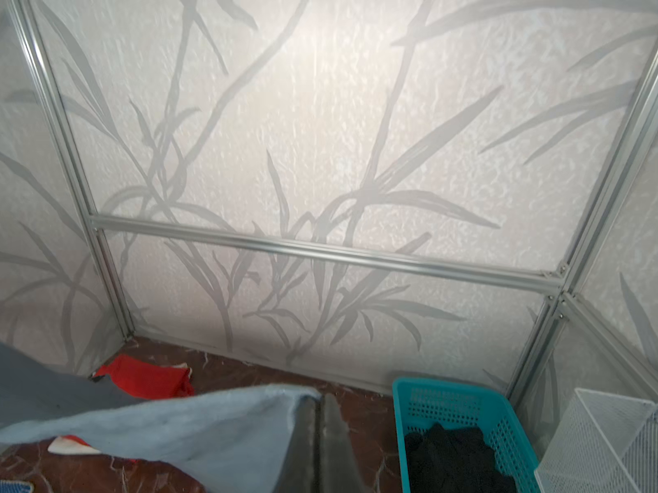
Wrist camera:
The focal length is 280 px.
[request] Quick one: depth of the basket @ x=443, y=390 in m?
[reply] 0.691 metres.
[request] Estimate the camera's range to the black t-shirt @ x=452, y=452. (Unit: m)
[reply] 0.612 metres.
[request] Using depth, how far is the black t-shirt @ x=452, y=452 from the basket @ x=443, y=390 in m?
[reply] 0.118 metres.
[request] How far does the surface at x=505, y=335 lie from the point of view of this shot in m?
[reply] 0.685 metres.
